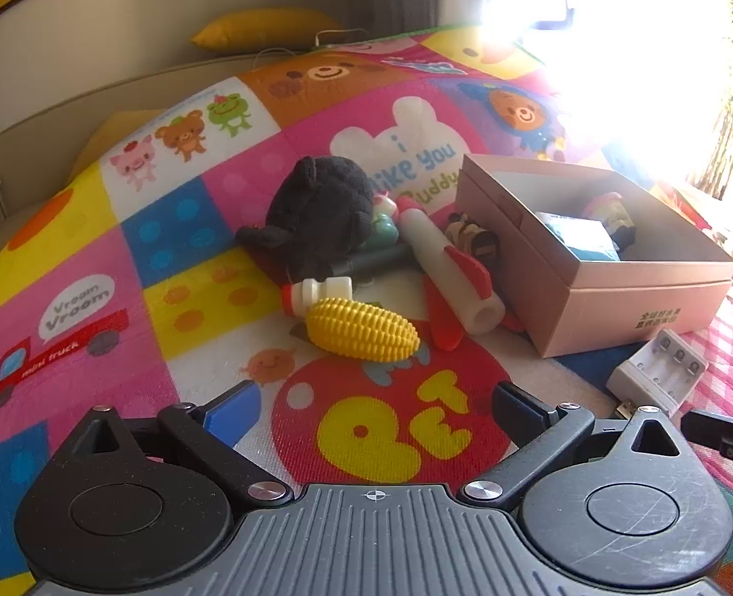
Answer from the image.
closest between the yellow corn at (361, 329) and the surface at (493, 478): surface at (493, 478)
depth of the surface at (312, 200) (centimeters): 23.8
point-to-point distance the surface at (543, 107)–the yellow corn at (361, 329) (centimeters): 43.3
